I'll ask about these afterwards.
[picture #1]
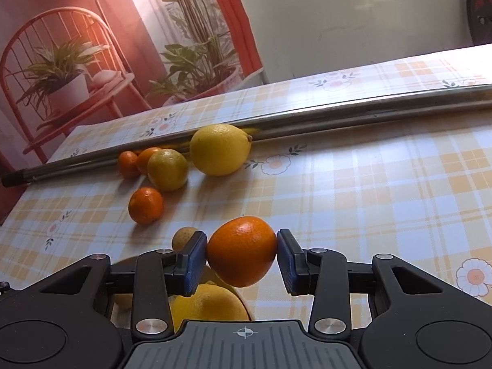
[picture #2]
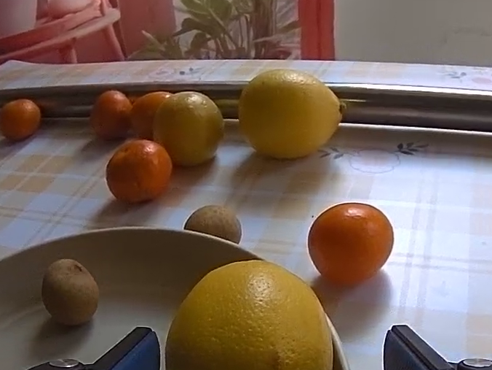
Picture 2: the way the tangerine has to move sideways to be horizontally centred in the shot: left.
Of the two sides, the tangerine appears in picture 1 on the left.
